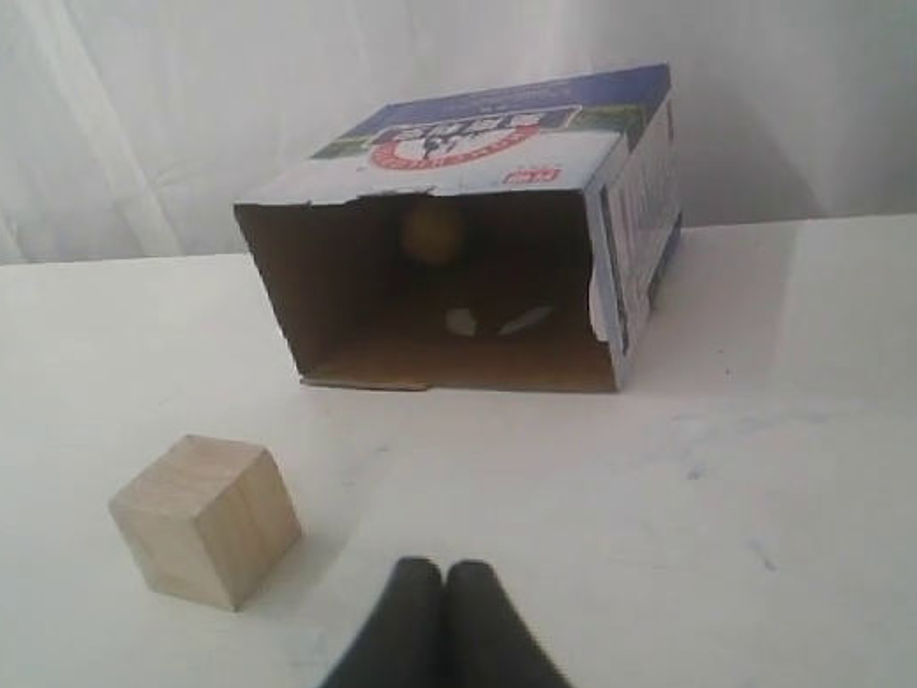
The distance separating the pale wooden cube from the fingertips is thirteen inches.
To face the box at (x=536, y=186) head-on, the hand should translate two inches right and zero inches up.
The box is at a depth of nineteen inches.
